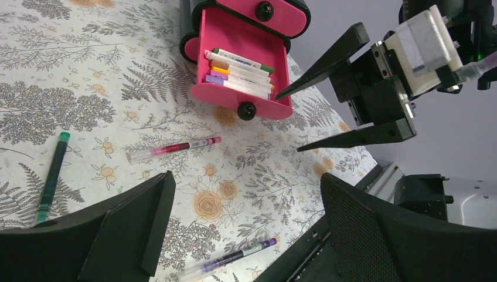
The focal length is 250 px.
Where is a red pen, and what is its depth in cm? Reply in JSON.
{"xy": [143, 155], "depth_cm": 31.7}
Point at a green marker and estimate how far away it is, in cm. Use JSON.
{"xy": [221, 52], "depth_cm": 42.3}
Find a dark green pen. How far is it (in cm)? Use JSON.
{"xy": [52, 178], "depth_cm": 25.0}
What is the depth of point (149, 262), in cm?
11.1
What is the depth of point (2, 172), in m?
0.239
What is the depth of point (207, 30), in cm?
43.0
